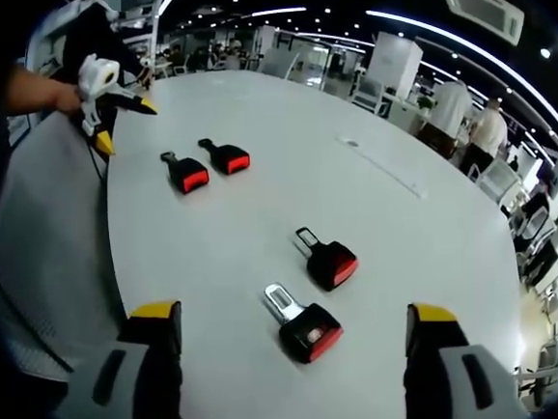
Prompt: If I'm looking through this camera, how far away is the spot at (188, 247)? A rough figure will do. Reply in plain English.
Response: Looks like 23 cm.

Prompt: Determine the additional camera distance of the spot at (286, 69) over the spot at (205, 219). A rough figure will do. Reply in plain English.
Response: About 111 cm further away.

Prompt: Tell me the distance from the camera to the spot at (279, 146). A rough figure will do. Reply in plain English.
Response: The spot at (279, 146) sits about 45 cm away.

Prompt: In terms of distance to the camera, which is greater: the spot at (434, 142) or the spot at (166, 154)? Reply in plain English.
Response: Probably the spot at (434, 142).

